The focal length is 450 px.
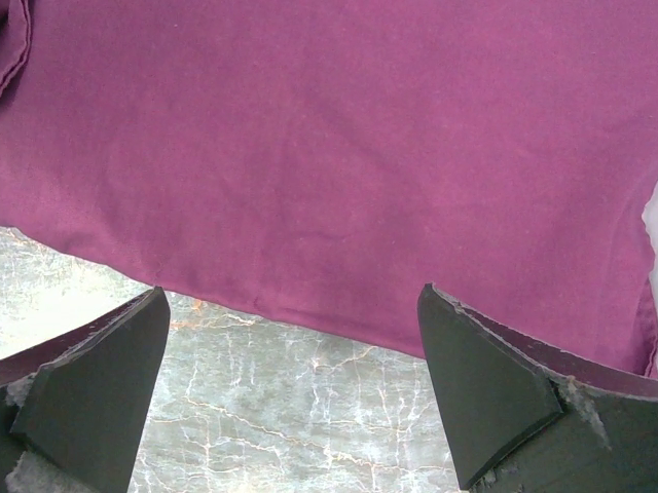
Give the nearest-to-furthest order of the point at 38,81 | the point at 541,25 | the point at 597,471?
the point at 597,471
the point at 38,81
the point at 541,25

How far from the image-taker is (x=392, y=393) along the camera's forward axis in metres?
0.284

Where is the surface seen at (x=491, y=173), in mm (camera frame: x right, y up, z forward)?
(110, 50, 311)

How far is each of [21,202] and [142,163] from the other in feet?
0.221

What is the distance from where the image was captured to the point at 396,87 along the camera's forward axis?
1.020ft

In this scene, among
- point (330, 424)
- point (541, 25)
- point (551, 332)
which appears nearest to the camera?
point (330, 424)

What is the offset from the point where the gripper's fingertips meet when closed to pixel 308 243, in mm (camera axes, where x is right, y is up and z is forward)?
(-1, 19, 137)

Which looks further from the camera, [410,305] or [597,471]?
[410,305]

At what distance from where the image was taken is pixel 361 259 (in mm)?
290

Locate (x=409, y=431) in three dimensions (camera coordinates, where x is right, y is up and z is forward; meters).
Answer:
(0.050, -0.117, 0.282)

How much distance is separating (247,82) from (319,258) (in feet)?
0.423

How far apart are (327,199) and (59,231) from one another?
160mm

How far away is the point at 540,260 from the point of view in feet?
1.005

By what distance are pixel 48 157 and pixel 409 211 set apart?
21.6cm

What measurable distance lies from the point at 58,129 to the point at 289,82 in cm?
14.8

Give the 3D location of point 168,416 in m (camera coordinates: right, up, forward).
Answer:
(-0.099, -0.104, 0.264)

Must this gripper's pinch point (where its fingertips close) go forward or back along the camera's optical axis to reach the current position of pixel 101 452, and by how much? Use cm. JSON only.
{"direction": "back", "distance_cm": 5.4}

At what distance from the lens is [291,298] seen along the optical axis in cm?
27.7

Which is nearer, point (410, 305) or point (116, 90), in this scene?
point (116, 90)

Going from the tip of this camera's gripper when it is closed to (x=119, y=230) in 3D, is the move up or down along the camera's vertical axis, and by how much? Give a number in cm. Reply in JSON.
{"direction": "up", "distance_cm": 2.7}

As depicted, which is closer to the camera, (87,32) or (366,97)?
(87,32)

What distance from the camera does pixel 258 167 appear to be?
0.951 feet

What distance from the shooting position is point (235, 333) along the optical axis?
0.277 meters

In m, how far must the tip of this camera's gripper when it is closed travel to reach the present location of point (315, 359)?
0.143

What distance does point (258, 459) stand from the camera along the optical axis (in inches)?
10.55

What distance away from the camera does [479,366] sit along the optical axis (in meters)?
0.103

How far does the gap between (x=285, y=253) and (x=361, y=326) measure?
6.7 centimetres
